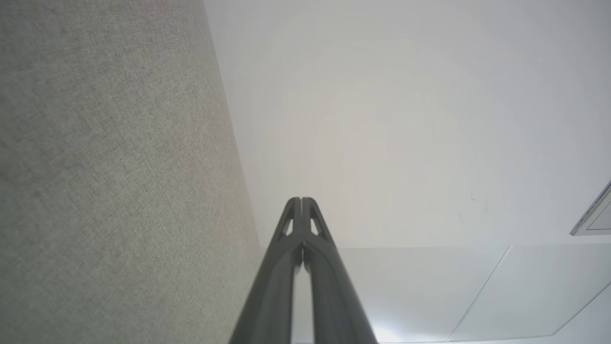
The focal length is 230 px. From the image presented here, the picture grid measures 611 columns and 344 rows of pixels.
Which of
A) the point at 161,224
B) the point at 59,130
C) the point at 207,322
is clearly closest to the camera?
the point at 59,130

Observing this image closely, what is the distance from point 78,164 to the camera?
0.423 feet

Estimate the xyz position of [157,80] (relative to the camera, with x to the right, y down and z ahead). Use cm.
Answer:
(-12.4, -7.2, 19.5)

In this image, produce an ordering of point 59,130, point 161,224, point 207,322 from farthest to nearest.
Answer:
point 207,322 → point 161,224 → point 59,130

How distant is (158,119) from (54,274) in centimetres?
12.4

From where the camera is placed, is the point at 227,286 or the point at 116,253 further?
the point at 227,286

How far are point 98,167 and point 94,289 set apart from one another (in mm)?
76

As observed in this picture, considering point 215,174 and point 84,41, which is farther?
point 215,174

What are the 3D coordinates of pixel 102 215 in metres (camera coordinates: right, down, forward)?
(-0.127, 0.032, 0.144)

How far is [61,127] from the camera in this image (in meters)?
0.119

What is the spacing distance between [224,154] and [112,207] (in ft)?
0.632

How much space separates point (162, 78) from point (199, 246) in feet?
0.571

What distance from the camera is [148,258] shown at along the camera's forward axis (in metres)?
0.181

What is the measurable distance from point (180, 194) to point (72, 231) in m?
0.097

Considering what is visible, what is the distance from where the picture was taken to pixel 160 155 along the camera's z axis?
0.643ft

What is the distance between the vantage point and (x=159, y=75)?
0.648ft

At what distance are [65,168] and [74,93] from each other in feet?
0.138

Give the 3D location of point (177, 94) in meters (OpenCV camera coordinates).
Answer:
(-0.123, -0.068, 0.225)

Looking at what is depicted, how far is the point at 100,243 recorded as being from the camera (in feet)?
0.468

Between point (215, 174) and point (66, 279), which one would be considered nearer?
point (66, 279)

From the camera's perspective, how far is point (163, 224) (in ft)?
0.652

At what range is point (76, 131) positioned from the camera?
5.02 inches

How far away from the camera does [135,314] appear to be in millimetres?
169
